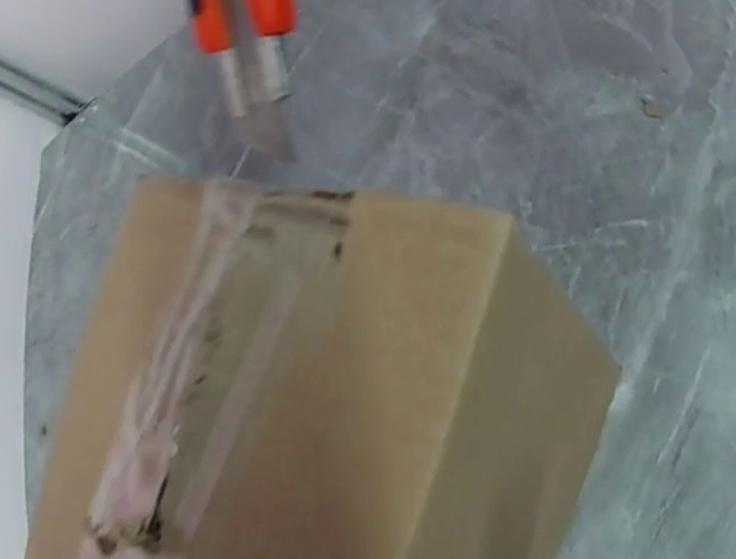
The spot at pixel (373, 132) closer than the spot at pixel (600, 514)? -> No.
Give an estimate of the distance between the spot at pixel (373, 132) and the spot at pixel (403, 419). Use cm. Use a full sentence. -> The actual distance between the spot at pixel (373, 132) and the spot at pixel (403, 419) is close to 26.9 centimeters.
What's the camera depth reading for the spot at pixel (416, 437) (cm)? Use a full sentence. -> From the lens, the spot at pixel (416, 437) is about 12.0 centimeters away.
Can you measure the spot at pixel (416, 437) to the spot at pixel (416, 177) (cm)? Use a full sentence. -> The spot at pixel (416, 177) lies at a distance from the spot at pixel (416, 437) of about 23.5 centimeters.
Given the spot at pixel (333, 406) and the spot at pixel (564, 113), return the one farther from the camera. Use a full sentence. -> Ranking the spot at pixel (333, 406) and the spot at pixel (564, 113) by depth, the farther comes out as the spot at pixel (564, 113).
Say the depth of the spot at pixel (416, 177). Use cm. Use a full sentence. -> The distance from the camera to the spot at pixel (416, 177) comes out to 33.7 centimeters.
